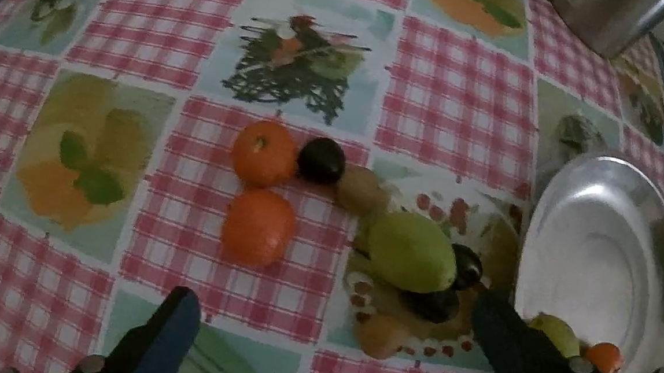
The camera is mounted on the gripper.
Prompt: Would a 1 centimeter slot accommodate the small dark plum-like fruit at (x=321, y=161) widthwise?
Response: No.

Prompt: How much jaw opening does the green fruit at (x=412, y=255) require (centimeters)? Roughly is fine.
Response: 4 centimeters.

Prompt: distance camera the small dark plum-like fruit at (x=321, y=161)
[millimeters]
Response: 194 millimeters.

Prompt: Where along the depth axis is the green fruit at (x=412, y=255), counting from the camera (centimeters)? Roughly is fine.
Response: 17 centimeters.

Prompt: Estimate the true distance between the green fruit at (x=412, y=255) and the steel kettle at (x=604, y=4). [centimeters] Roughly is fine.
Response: 33 centimeters.

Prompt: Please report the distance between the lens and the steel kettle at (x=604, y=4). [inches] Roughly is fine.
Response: 10 inches.

